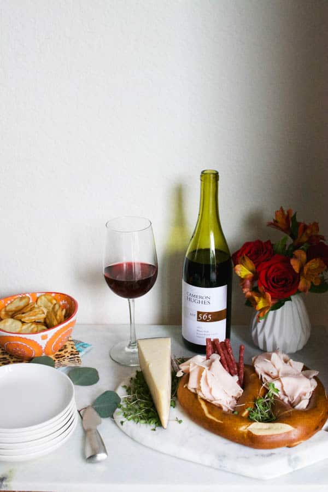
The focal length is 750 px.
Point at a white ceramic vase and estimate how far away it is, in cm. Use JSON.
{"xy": [283, 327], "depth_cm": 116.5}
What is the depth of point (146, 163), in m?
1.22
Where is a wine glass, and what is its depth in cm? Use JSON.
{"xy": [129, 272], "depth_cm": 114.5}
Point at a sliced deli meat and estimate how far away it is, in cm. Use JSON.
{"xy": [286, 378], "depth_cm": 102.3}
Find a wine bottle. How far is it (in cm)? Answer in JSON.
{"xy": [206, 274], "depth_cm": 117.0}
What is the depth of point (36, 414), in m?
1.00
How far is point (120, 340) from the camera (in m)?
1.25
